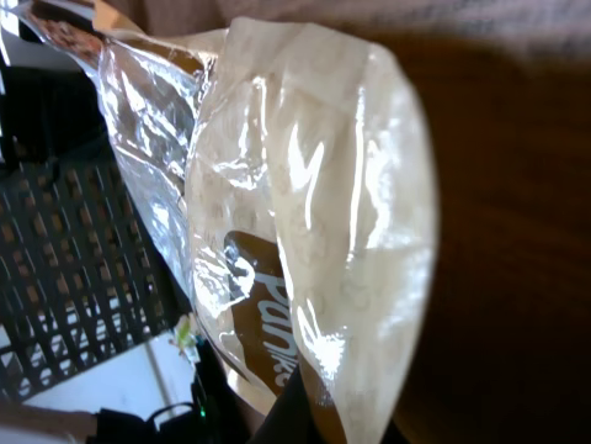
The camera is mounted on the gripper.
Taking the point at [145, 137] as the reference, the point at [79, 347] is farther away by 328 millimetres.
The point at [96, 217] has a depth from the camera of 474 millimetres.
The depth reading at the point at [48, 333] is 475 millimetres.
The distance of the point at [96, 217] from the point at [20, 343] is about 158 millimetres.
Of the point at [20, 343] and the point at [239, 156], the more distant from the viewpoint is the point at [20, 343].
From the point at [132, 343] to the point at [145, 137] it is 431 millimetres.
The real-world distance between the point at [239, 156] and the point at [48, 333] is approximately 472 millimetres.
